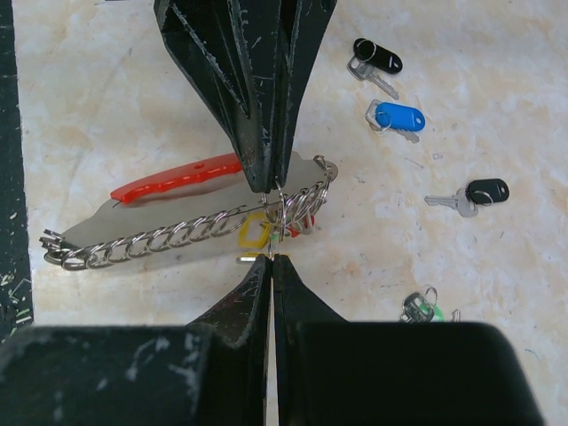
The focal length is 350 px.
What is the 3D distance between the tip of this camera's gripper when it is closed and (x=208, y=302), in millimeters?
100

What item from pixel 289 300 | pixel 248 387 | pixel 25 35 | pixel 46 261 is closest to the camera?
pixel 248 387

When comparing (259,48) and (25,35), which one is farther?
(25,35)

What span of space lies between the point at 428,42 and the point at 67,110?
0.311m

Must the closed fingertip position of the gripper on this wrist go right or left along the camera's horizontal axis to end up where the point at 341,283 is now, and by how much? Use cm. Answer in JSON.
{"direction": "right", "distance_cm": 4.6}

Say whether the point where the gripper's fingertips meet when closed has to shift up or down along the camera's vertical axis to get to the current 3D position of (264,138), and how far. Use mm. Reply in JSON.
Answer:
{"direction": "up", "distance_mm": 50}

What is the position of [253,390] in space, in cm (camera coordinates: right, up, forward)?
(-0.5, -2.8, 5.6)

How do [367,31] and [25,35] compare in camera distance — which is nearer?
[25,35]

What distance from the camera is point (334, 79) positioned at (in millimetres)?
289

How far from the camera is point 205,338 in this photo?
0.108ft

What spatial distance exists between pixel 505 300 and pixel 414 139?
15.9 centimetres

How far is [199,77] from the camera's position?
0.483ft

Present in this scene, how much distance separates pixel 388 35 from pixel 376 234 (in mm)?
185

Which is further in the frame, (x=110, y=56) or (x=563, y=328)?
(x=563, y=328)

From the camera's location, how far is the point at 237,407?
1.96 inches

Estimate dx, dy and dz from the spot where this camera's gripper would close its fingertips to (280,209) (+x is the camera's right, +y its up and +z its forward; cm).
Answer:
(0.2, 2.3, 1.2)

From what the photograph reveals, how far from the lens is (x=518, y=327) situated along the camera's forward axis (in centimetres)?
29.5

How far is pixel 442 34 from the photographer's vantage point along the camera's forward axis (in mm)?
332

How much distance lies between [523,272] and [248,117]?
29.8cm

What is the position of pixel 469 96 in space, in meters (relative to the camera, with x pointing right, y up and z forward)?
(0.177, 0.114, 0.327)

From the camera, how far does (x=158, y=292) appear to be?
0.731ft

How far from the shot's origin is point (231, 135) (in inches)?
6.03

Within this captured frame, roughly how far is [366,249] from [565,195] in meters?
0.230

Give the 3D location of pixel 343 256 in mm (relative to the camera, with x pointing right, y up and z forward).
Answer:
(45, -31, 262)

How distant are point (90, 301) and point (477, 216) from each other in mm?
308

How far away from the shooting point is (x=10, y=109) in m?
0.223

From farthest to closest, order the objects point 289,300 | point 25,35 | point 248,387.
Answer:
point 25,35, point 289,300, point 248,387
